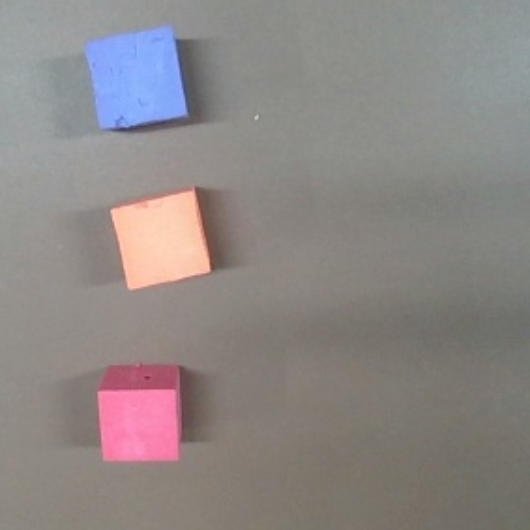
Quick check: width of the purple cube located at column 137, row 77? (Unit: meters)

0.063 meters

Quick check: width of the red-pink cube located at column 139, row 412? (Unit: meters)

0.063 meters

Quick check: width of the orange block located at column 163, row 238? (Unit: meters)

0.063 meters

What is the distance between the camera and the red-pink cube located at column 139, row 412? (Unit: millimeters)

558 millimeters

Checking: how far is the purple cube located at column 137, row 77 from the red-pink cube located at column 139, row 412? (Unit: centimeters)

24.4 centimeters

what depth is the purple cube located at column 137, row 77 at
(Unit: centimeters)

49.4 centimeters

